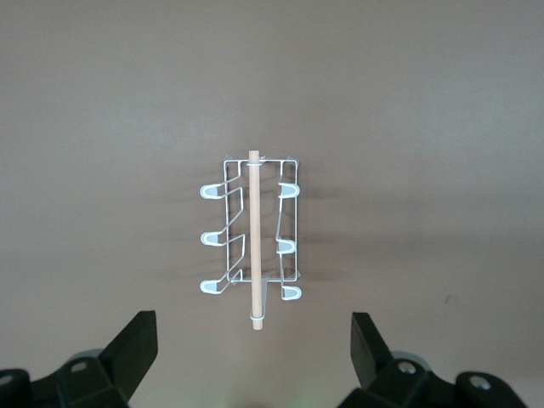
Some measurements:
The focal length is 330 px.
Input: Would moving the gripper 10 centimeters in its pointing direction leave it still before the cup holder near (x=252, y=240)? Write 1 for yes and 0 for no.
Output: 1
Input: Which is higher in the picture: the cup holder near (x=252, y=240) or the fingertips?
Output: the cup holder near (x=252, y=240)
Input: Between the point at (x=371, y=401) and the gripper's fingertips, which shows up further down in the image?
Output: the point at (x=371, y=401)
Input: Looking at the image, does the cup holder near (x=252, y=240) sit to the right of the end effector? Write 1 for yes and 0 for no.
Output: 0
